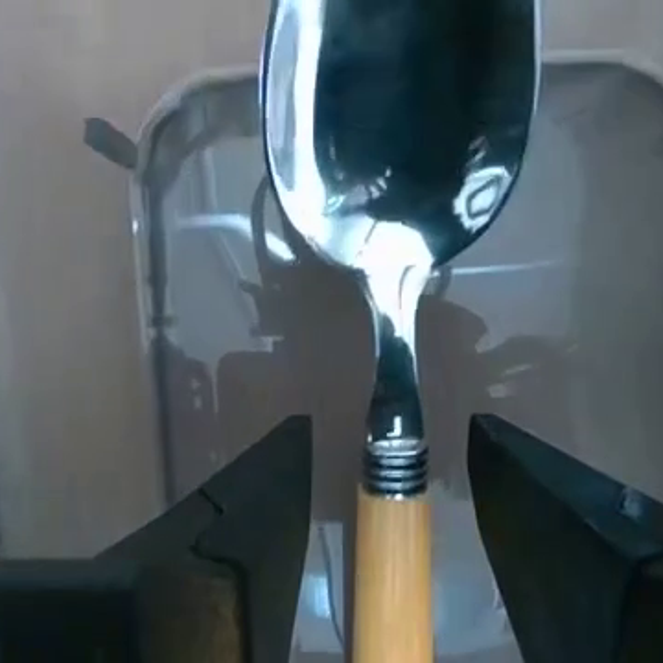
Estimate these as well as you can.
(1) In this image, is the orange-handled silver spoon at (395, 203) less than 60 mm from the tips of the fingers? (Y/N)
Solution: Y
